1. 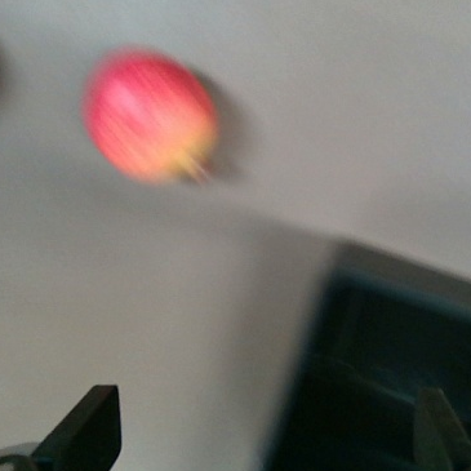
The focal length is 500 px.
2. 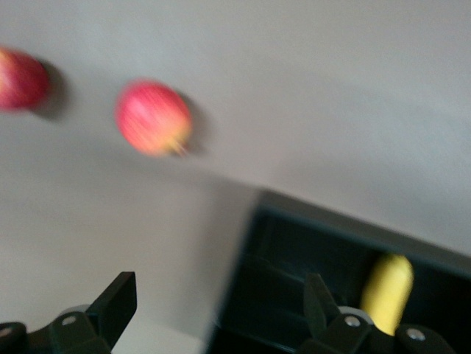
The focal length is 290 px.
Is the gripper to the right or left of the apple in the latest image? right
